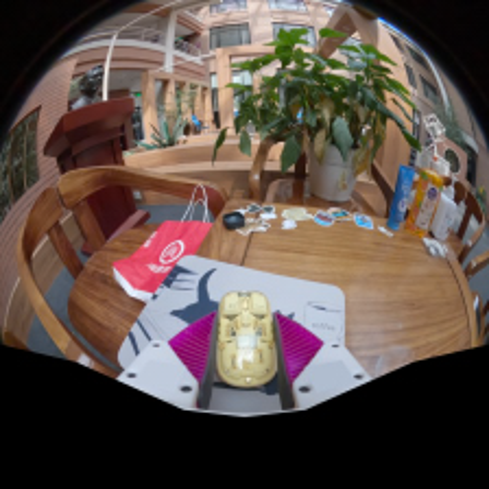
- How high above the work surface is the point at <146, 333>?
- 0 millimeters
